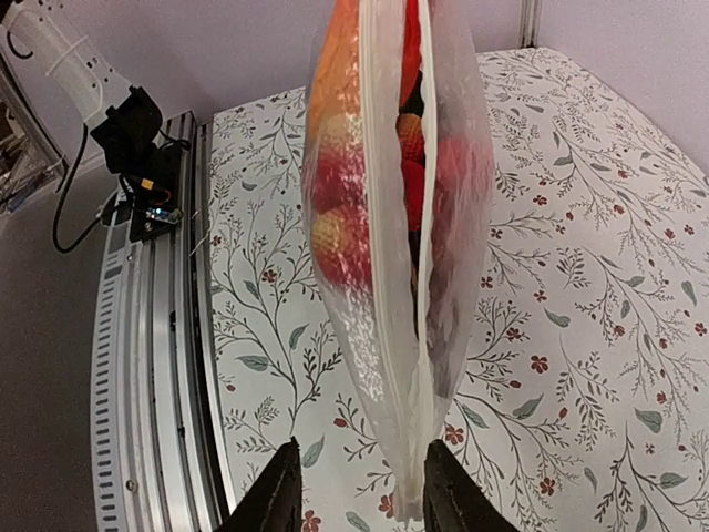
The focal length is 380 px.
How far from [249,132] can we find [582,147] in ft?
1.612

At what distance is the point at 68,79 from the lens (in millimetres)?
306

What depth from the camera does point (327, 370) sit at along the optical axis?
314mm

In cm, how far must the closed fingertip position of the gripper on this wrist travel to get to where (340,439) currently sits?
20.4

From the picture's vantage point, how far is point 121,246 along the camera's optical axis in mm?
438

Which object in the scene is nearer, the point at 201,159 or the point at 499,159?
the point at 499,159

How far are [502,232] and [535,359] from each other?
142 mm

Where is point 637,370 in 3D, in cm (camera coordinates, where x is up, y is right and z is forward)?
(-9.7, 25.4, 26.7)

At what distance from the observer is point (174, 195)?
469 mm

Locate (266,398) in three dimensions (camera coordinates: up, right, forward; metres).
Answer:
(-0.115, -0.077, 0.304)

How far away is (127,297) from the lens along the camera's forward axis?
0.385m

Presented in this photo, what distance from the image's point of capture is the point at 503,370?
292 mm

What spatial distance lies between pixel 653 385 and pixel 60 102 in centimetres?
92.8

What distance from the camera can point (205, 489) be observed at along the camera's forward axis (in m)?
0.259

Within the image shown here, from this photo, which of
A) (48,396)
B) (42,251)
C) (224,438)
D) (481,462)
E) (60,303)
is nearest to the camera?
(481,462)

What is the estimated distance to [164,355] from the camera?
338mm

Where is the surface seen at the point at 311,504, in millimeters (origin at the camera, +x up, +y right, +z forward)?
(-185, -34, 249)

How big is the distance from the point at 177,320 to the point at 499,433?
0.322 meters

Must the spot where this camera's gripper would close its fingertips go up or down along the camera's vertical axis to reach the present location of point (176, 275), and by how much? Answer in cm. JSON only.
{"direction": "up", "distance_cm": 3.9}

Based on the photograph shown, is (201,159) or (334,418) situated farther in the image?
(201,159)

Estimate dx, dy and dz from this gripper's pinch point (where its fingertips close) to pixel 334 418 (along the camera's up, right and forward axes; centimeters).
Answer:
(-7.3, -2.0, 19.5)

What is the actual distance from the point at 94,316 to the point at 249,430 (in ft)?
0.832

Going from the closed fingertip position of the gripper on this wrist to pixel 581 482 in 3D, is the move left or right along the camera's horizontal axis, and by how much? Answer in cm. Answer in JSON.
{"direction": "right", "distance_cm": 17.5}

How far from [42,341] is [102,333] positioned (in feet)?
0.376

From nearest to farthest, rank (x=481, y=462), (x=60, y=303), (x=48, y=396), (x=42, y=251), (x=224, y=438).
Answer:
(x=481, y=462), (x=224, y=438), (x=48, y=396), (x=60, y=303), (x=42, y=251)

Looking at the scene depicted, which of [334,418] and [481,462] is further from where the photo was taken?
[334,418]

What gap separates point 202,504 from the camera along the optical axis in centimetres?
25.1
